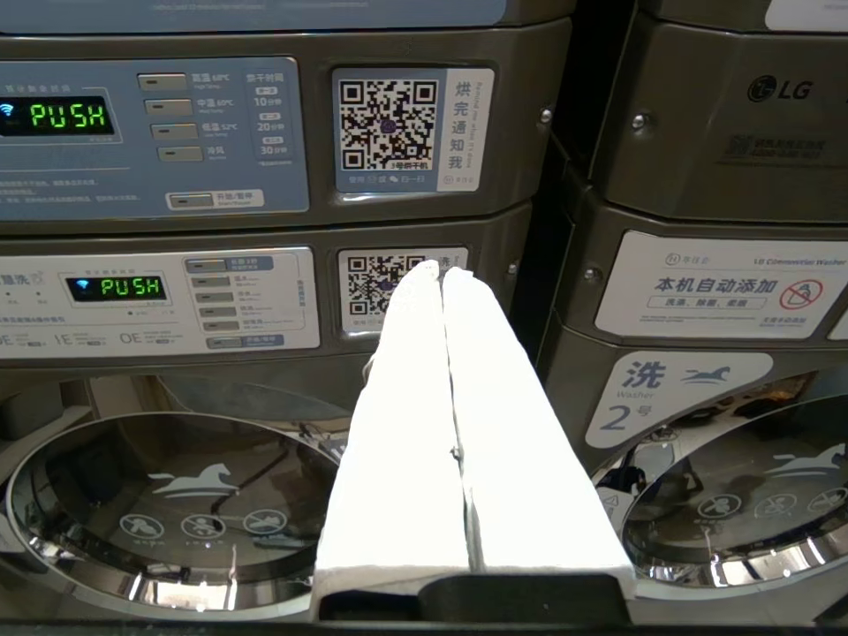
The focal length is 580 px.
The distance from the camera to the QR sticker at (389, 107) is 14.3 in.
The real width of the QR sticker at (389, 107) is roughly 2.4 in.
